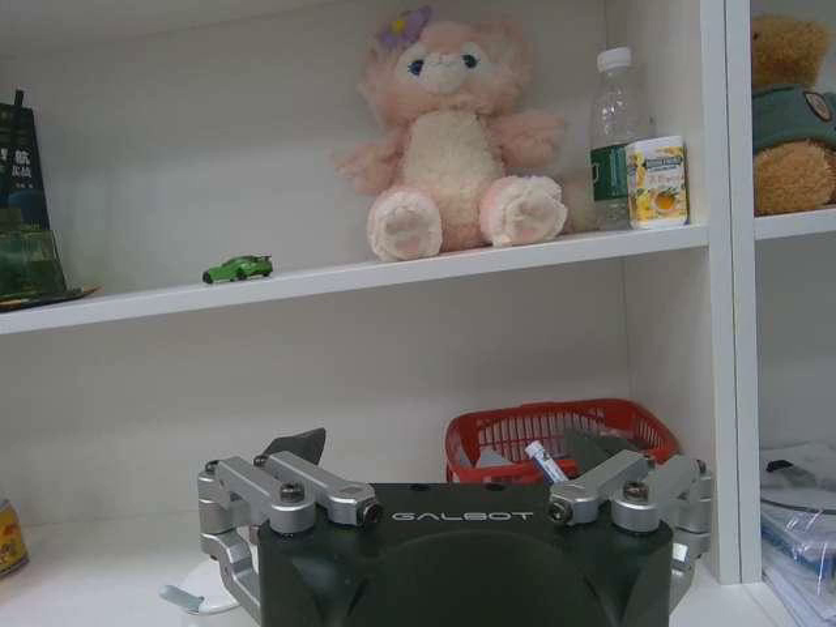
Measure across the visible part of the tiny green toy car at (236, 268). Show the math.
True size ≈ 7.5 cm
Opposite edges: (204, 272), (272, 264)
Size in the image = √((272 − 204)² + (272 − 264)²) = 68 px
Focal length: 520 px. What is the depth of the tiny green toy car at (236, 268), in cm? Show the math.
Distance from the camera = focal length × true size ÷ size in the image = 520 × 7.5 ÷ 68 = 57.4 cm
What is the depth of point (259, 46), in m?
0.66
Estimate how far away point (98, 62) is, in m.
0.67
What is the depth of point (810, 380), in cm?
69.0
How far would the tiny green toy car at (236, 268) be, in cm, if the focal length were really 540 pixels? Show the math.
Distance from the camera = focal length × true size ÷ size in the image = 540 × 7.5 ÷ 68 = 59.6 cm
